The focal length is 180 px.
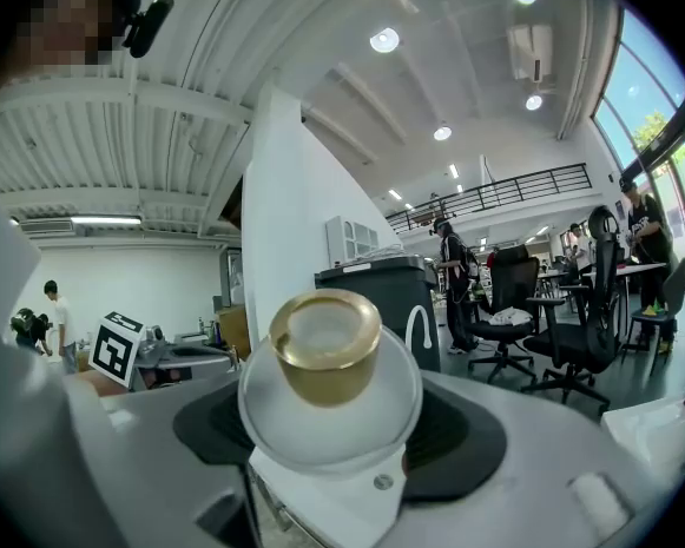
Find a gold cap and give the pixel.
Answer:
(324, 343)

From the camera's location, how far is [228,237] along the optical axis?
2845 mm

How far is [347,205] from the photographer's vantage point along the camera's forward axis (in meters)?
2.406

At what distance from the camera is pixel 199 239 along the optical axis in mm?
2574

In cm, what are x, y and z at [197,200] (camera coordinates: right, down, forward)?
(-188.8, -98.5, 182.4)

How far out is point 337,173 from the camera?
7.811 feet

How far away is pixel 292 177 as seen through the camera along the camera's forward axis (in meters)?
0.802

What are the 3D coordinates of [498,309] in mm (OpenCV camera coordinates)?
(1389, 299, 1273)

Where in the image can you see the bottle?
(328,375)

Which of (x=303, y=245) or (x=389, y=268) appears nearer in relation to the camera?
(x=389, y=268)

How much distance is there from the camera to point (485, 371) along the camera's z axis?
106.3 cm

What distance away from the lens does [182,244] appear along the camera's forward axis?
2.420 meters

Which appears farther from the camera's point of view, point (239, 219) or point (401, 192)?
point (401, 192)

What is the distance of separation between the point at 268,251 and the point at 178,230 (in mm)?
3299

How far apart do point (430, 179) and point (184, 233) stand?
6.274 m

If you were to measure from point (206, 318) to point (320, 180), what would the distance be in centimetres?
306.8

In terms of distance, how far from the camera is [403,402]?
7.3 cm

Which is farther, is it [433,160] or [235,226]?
[433,160]

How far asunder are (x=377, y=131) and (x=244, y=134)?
4424mm
